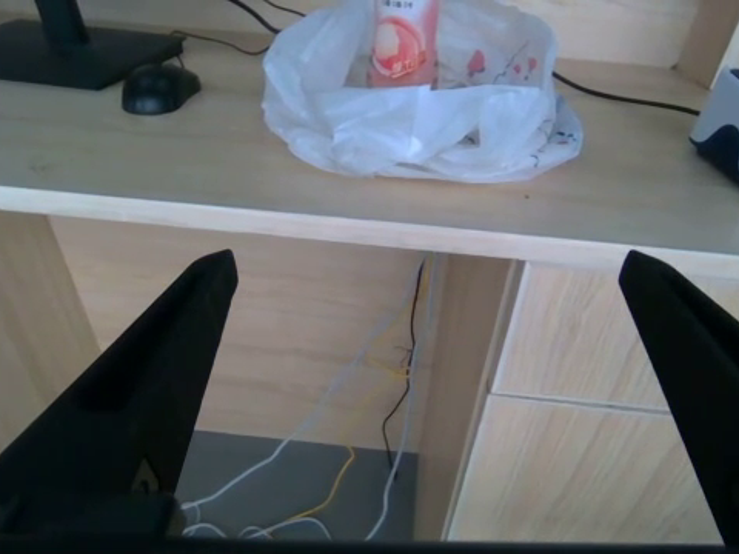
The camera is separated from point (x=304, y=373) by 107 cm.
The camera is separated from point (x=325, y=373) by 106 cm.
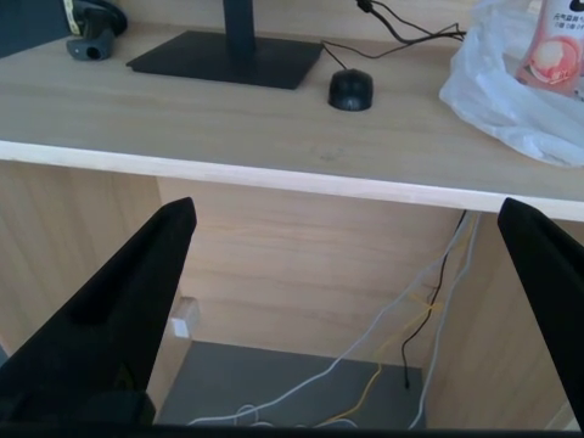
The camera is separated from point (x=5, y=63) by 53 cm.
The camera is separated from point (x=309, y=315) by 111 cm.
